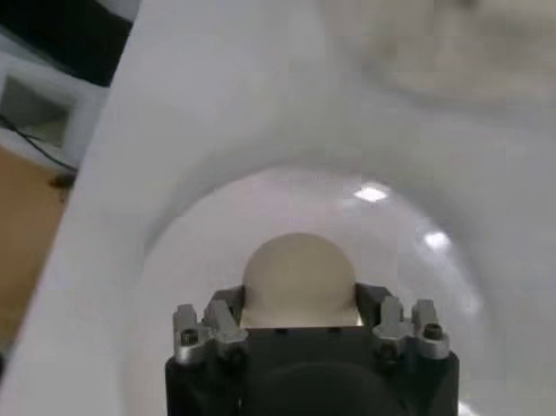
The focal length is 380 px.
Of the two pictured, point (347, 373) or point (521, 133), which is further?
point (521, 133)

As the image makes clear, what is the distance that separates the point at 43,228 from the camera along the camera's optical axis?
1106 mm

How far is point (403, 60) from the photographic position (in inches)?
14.59

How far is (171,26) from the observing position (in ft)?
1.20

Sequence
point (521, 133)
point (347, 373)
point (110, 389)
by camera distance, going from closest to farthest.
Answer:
point (347, 373), point (110, 389), point (521, 133)

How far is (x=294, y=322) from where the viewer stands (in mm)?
223

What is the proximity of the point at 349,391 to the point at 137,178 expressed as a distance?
28.9cm

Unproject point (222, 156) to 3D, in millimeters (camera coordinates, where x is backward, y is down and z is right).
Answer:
(-355, -48, -52)

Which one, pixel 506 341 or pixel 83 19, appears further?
pixel 83 19

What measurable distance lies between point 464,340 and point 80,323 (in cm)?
34.4

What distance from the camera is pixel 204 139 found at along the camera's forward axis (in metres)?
0.36

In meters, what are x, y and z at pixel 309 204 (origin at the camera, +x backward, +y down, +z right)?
(-0.336, -0.003, 0.029)

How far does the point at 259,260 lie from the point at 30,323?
237mm

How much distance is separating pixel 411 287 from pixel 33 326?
338mm

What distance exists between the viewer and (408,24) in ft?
1.23

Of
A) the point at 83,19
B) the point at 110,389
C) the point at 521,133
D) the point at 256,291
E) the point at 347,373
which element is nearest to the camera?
the point at 347,373

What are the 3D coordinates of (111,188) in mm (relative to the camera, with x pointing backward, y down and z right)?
(-349, -18, -152)

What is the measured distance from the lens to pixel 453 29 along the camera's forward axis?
374 millimetres

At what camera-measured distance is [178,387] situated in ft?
0.45

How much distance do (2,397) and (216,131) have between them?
0.29 m

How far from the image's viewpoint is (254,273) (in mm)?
234

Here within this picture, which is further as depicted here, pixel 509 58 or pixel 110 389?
pixel 509 58

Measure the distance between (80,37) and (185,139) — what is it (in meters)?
0.65
